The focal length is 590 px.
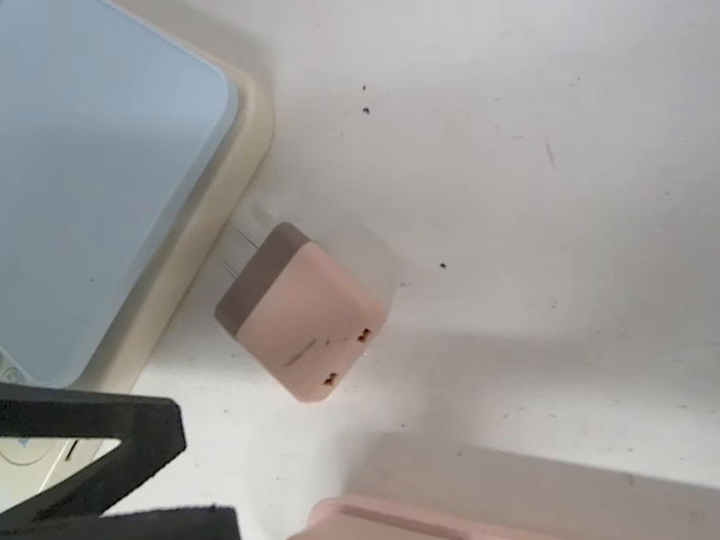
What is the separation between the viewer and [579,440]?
18.9cm

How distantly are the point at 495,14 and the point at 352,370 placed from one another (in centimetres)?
13.3

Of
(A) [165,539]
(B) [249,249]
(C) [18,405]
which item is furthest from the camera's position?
(B) [249,249]

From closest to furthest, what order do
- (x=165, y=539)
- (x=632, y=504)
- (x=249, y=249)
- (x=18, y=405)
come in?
(x=165, y=539)
(x=18, y=405)
(x=632, y=504)
(x=249, y=249)

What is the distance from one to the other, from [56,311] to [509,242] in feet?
0.54

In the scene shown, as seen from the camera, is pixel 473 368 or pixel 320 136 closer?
pixel 473 368

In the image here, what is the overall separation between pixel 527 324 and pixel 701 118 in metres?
0.08

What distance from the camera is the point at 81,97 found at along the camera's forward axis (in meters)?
0.23

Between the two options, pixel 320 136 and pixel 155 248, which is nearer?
pixel 155 248

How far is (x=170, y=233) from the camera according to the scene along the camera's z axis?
21.8 centimetres

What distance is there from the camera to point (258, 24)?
0.25 metres

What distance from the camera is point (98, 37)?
0.752 feet

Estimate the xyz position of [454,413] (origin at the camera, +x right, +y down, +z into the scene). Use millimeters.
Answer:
(32, 46, 201)

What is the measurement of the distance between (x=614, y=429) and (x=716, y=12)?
0.13m

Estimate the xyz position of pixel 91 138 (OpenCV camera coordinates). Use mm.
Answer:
(-101, -45, 222)

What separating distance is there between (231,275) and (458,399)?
0.10 meters

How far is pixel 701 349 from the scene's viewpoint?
7.33 inches

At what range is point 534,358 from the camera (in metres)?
0.20

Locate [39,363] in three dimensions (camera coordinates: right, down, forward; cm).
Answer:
(-11.7, 3.2, 21.0)

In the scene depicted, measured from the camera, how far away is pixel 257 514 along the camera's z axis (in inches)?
8.32

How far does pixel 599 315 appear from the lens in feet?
0.64

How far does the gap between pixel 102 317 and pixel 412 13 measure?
0.16 m
